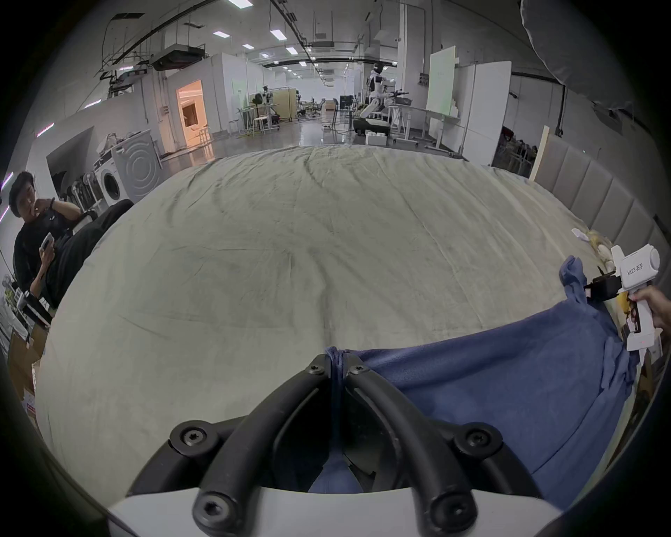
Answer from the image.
Does point (359, 133) fall at a range of less than 5.1 m from the camera? True or false?
true
What is the Euclidean distance between point (293, 310) and point (217, 287), in m? Round it. Just the number.
0.1
Give me the depth of point (293, 310). In m, please. Round it. Just the number.
0.2
Which is the far one, point (214, 138) or point (179, 159)?
point (214, 138)
Tell me by how much point (291, 96) is farther from the camera than point (493, 306). In m, please. Round it. Just the number.
4.7
Looking at this photo, what's the depth of point (217, 287), in m? Round it. Just the number.
0.2
What's the spatial distance between point (291, 96) and point (493, 306), in m? Round it. Just the number.
7.6
